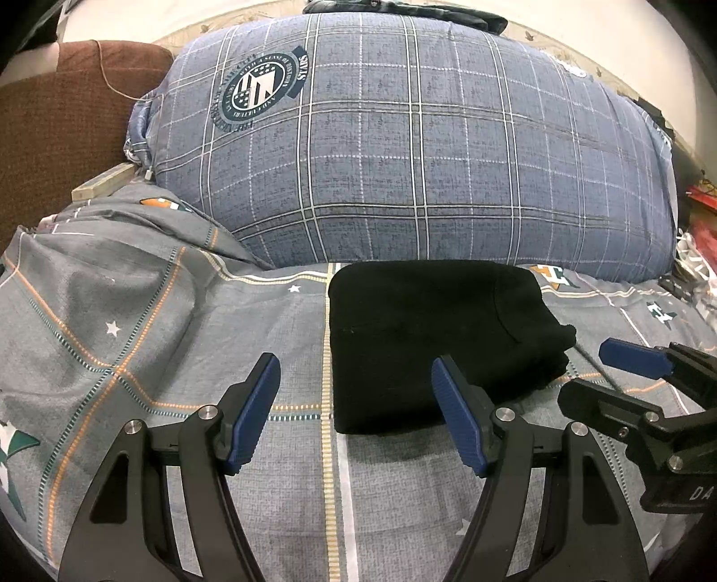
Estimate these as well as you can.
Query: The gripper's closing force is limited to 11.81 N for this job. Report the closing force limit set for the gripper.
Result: 11.81 N
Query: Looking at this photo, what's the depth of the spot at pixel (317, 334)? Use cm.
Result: About 27.2 centimeters.
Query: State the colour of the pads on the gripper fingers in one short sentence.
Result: The pads on the gripper fingers are blue.
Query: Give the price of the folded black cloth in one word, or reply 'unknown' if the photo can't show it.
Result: Unknown
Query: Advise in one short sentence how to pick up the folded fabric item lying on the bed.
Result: Grip through all its layers and lift slowly so that it stays folded.
